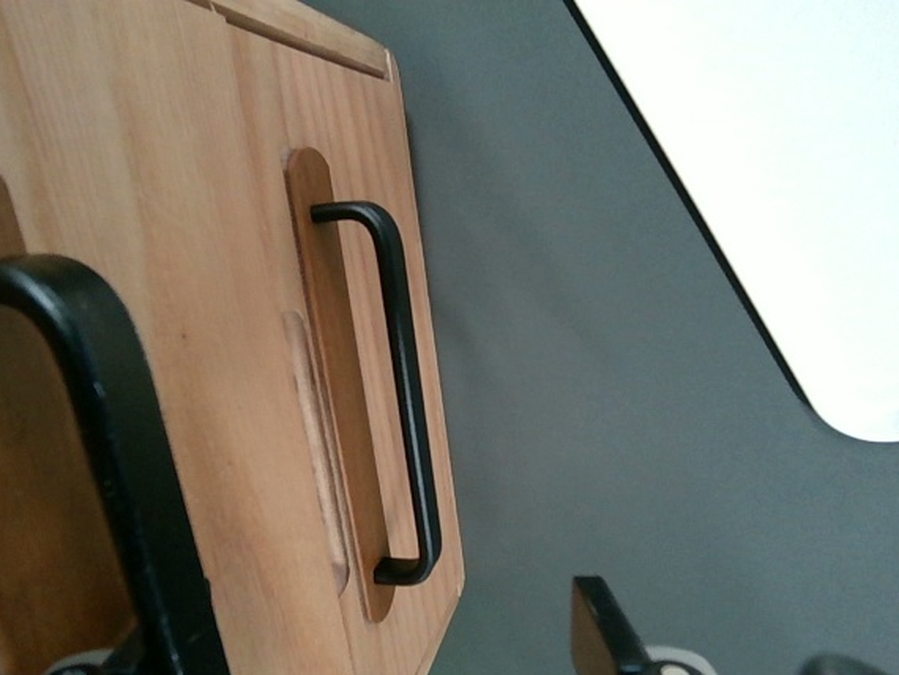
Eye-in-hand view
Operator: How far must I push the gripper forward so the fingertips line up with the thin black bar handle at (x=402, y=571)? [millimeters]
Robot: That'd be 114 millimeters.
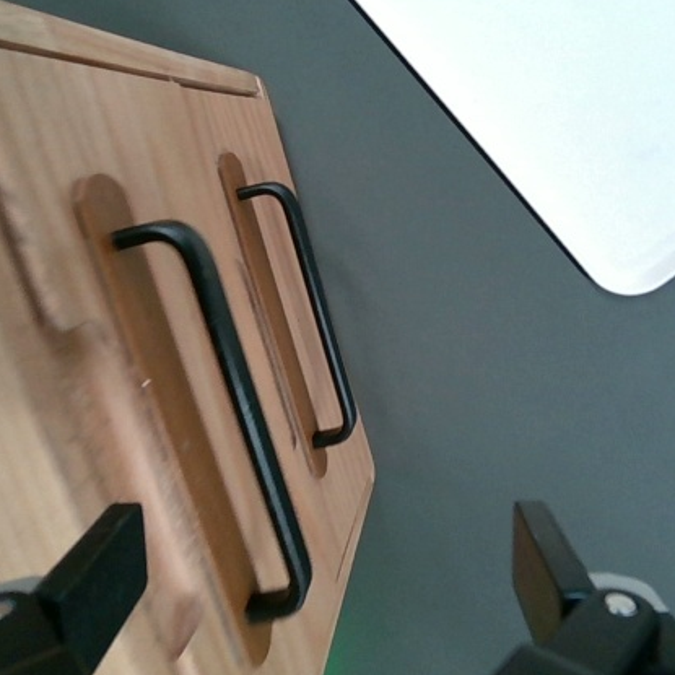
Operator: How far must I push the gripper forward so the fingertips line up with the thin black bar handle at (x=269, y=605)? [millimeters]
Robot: That'd be 89 millimeters.
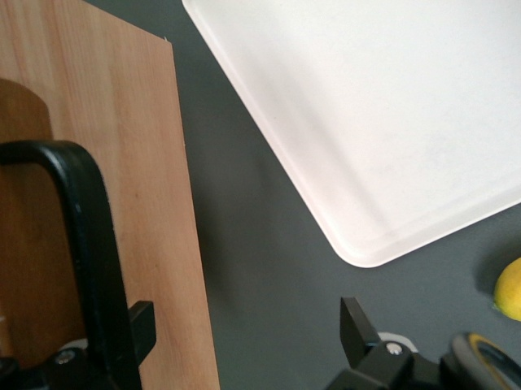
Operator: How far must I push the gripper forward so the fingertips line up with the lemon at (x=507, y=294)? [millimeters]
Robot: That'd be 99 millimeters.
